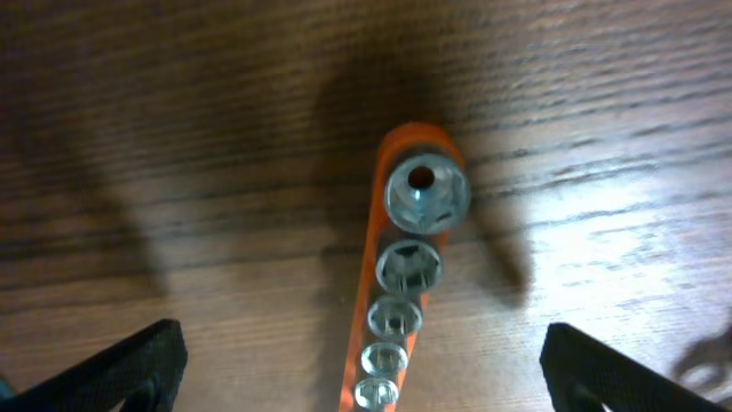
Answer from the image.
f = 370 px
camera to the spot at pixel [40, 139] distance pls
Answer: 9.0 cm
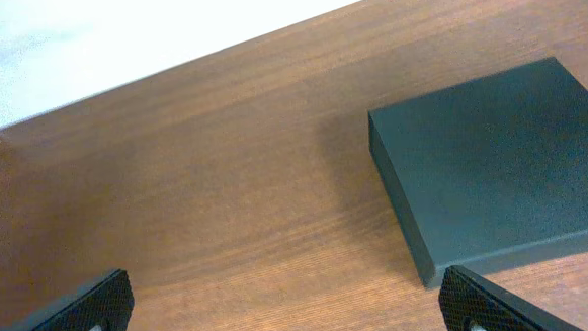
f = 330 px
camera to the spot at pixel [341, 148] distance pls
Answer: 44.9 cm
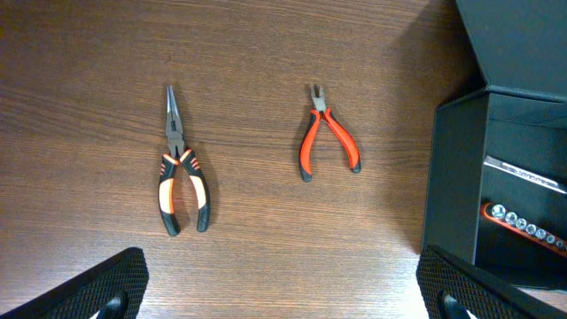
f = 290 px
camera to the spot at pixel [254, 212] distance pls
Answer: 33.0 cm
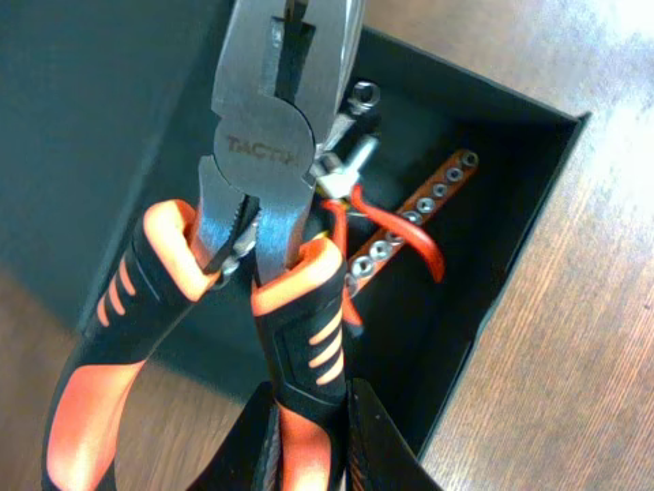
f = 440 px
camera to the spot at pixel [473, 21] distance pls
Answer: 28.1 cm
